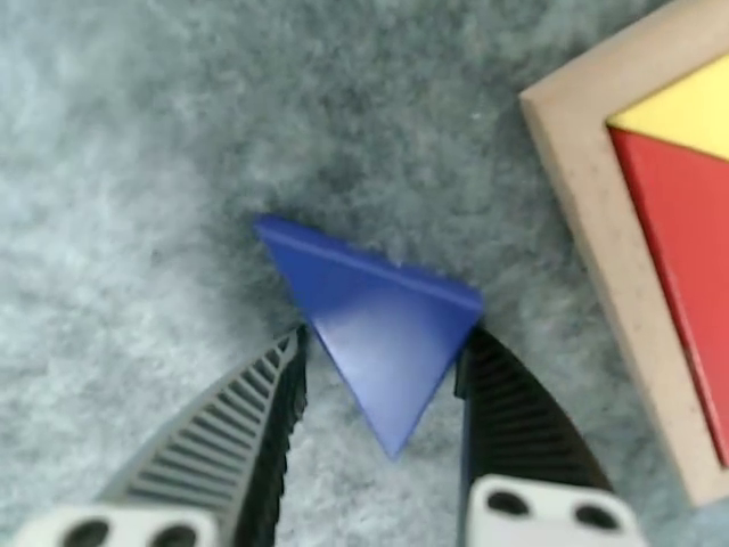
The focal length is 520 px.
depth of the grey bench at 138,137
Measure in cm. 10.6
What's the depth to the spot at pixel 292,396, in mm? 110
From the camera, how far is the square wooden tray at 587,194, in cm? 9.9
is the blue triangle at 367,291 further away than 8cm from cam yes
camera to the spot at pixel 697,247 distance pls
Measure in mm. 102
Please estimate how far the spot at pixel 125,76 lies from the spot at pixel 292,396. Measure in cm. 7.2
